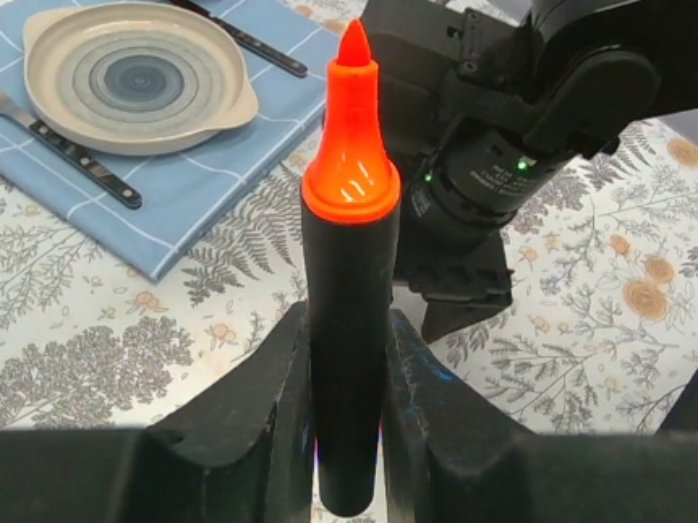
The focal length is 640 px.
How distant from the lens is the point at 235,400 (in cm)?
9.0

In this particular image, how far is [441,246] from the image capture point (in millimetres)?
365

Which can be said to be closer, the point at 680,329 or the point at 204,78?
the point at 680,329

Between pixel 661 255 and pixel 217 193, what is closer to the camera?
pixel 217 193

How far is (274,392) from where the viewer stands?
92 mm

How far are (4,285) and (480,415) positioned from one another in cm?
43.9

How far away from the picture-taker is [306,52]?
0.633 m

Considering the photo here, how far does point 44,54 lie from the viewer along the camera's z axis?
545mm

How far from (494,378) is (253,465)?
0.432m

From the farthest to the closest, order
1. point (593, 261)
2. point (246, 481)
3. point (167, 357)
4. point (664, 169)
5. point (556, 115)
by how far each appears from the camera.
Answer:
point (664, 169) → point (593, 261) → point (167, 357) → point (556, 115) → point (246, 481)

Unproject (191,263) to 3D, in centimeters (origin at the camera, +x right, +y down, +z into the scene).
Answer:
(-11.8, 0.1, 47.7)

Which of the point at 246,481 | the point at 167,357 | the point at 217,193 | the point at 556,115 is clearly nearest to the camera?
the point at 246,481

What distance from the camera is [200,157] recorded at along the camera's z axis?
52.7 cm

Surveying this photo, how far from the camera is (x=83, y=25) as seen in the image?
1.886ft

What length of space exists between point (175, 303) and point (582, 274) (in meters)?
0.334

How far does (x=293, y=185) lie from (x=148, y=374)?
200 mm

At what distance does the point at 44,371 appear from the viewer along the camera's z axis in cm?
41.3

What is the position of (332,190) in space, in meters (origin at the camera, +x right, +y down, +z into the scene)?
(-0.002, -0.011, 0.098)

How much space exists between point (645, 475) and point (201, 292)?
449 millimetres

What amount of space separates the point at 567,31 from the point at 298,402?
0.194 metres

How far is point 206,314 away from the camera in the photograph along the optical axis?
1.495ft

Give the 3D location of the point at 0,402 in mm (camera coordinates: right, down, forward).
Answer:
(-217, 88, 397)

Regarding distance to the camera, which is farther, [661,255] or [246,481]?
[661,255]
